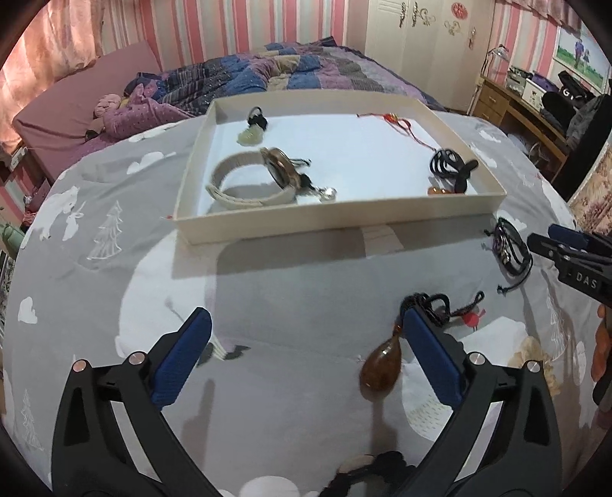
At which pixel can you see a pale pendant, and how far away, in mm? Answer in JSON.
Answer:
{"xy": [251, 134], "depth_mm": 258}

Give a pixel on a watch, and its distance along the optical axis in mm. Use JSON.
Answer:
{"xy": [249, 184], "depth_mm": 220}

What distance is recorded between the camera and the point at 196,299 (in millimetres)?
153

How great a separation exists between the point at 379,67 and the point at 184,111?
133.2cm

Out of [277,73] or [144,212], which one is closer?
[144,212]

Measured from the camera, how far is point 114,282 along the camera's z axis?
155 mm

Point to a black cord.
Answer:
[434, 306]

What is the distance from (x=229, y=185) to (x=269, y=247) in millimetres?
84

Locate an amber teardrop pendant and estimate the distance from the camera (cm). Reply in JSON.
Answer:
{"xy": [381, 365], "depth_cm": 12.5}

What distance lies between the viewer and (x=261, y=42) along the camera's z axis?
1845 millimetres

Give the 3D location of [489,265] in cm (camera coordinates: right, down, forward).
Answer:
(17.4, 2.0, 17.5)

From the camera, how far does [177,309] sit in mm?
148

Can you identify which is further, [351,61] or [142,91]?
[351,61]

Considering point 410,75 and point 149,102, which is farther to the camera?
point 410,75

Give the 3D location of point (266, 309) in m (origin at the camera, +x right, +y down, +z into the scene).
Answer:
(-0.026, 0.043, 0.153)

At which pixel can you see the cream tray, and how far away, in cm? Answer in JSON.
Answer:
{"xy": [337, 224], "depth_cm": 18.6}

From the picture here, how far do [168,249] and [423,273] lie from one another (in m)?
0.210

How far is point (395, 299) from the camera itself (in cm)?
15.8

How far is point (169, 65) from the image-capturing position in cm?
177.5

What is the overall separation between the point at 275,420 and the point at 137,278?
15.2 cm

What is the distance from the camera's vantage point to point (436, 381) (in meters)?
0.068

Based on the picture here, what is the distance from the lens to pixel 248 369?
0.129 metres
